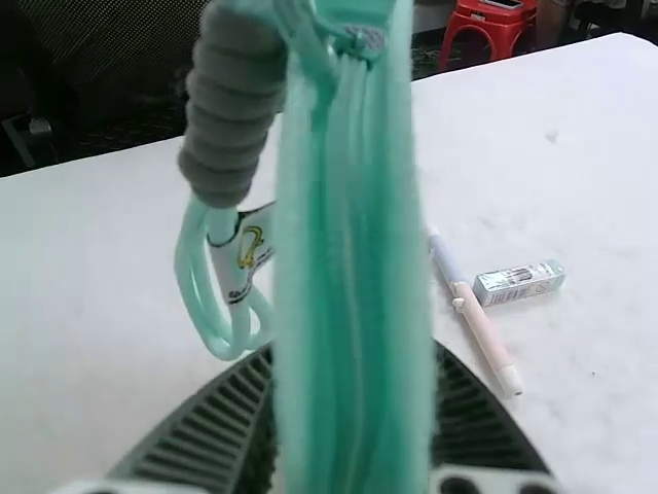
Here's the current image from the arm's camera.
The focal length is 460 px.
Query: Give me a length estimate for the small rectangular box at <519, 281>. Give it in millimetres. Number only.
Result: 61
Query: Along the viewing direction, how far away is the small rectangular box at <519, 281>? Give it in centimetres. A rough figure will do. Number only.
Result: 31
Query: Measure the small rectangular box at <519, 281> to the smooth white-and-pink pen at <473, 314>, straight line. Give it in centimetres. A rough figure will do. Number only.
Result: 4
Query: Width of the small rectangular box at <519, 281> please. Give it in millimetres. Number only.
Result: 20
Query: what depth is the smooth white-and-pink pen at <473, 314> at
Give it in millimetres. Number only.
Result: 294
